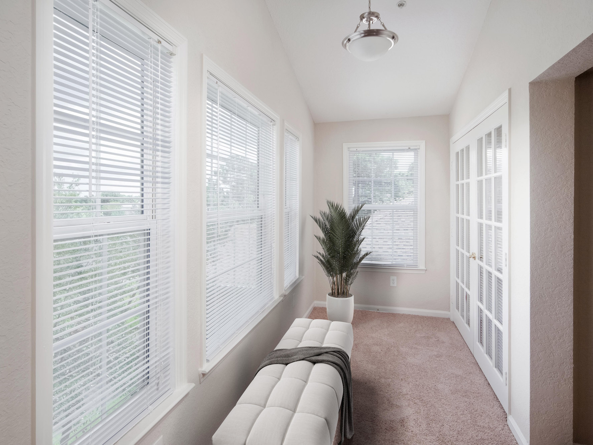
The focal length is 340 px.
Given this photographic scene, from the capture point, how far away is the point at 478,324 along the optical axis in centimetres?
289

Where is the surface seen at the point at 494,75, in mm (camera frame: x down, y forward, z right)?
(-1030, 2406, 1383)

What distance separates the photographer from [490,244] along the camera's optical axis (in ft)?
8.43

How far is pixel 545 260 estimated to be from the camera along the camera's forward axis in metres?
1.82

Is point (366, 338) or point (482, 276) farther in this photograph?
point (366, 338)

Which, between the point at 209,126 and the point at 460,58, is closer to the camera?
the point at 209,126

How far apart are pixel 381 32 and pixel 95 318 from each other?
6.66ft

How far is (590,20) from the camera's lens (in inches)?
53.7

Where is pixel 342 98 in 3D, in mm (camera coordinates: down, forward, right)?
(-1354, 3731, 496)

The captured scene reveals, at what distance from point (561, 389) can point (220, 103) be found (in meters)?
2.36

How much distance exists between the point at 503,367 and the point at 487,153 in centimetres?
152

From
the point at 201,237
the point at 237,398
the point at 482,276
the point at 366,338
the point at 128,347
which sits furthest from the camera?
the point at 366,338

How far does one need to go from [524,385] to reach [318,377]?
118cm

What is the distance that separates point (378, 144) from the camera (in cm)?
417

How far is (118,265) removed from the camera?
1.13 metres

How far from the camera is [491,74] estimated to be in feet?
8.07

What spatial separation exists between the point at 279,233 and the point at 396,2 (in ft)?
6.29

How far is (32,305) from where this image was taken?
2.71ft

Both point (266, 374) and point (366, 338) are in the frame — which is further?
point (366, 338)

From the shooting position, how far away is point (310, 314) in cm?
412

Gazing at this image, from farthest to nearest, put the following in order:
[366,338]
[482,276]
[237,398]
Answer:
[366,338] → [482,276] → [237,398]

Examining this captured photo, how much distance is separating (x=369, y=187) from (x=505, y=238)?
218cm

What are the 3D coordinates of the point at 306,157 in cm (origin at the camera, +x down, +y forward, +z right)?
(-73, 388, 11)
